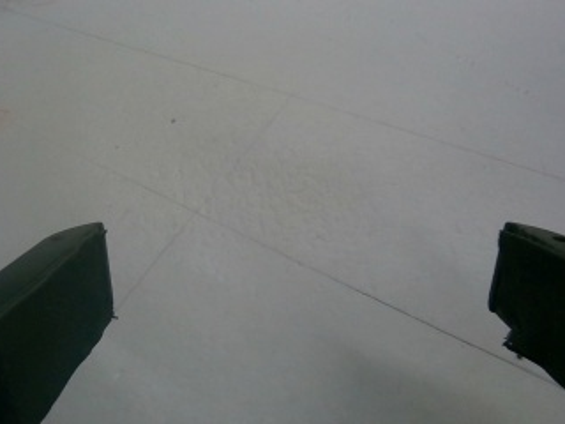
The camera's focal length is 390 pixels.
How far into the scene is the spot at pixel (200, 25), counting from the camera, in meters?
0.27 m
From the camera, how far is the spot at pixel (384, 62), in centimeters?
24 cm
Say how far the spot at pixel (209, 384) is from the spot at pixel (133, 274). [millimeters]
58 mm
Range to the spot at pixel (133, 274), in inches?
6 in
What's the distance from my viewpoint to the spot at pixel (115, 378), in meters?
0.14 m
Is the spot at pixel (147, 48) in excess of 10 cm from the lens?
Yes
